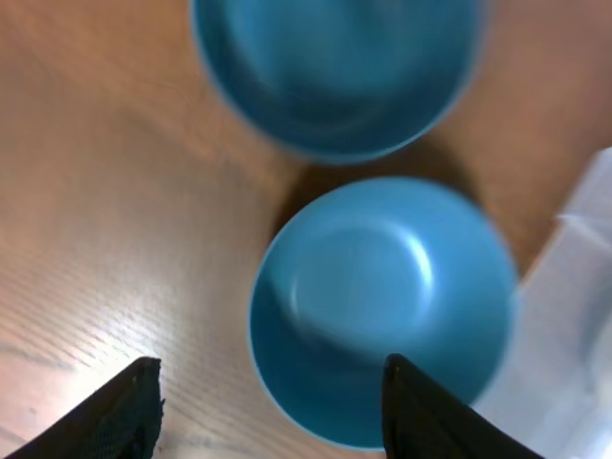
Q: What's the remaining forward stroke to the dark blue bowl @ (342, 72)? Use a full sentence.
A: The along-axis distance from the fingertips to the dark blue bowl @ (342, 72) works out to 24.3 cm.
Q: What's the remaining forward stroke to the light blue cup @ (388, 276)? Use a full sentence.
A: The along-axis distance from the fingertips to the light blue cup @ (388, 276) works out to 19.3 cm.
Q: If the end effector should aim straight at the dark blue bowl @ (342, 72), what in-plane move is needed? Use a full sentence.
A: To line the gripper up with the dark blue bowl @ (342, 72), it should move 5.8 cm right and 4.4 cm up.
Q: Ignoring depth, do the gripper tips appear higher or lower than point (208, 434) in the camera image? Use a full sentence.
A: The gripper tips are higher in the camera image.
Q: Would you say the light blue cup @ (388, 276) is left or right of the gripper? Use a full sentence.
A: To center on the light blue cup @ (388, 276), the arm must translate right.
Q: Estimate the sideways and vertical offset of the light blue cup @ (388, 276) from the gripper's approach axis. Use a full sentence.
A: The sideways and vertical offset from the gripper's axis to the light blue cup @ (388, 276) is 9.5 cm right and 9.5 cm down.
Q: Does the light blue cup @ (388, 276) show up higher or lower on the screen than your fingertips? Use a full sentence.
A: In the camera image, the light blue cup @ (388, 276) appears higher than the fingertips.
